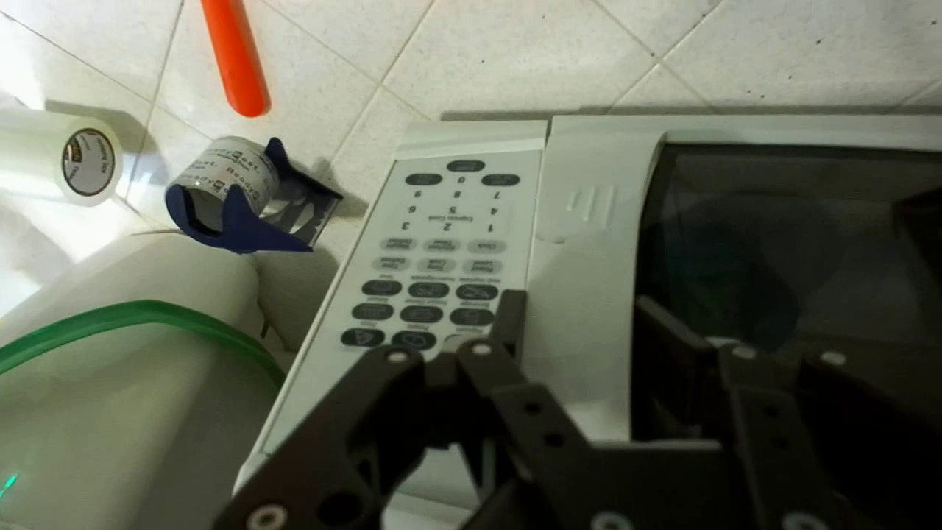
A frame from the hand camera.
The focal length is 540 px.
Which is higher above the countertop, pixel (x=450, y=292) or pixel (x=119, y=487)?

Pixel (x=119, y=487).

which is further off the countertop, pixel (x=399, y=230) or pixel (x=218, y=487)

Pixel (x=218, y=487).

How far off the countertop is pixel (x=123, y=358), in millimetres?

122 mm.

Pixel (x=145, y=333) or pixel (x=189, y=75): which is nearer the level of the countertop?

Pixel (x=189, y=75).

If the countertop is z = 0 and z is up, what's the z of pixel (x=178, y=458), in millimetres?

157 mm.

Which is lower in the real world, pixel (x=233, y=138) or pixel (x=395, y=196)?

Pixel (x=233, y=138).

